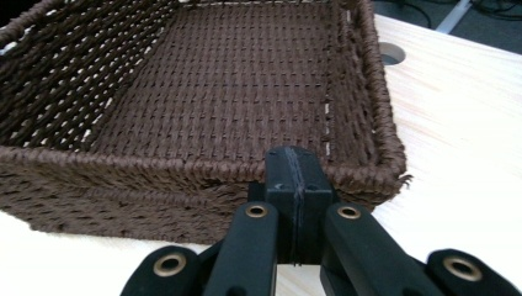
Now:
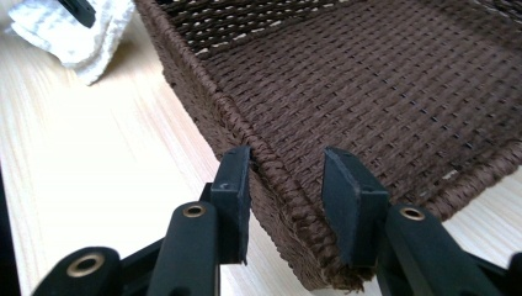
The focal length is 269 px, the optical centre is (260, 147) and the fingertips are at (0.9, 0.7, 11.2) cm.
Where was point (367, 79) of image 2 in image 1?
[223, 91]
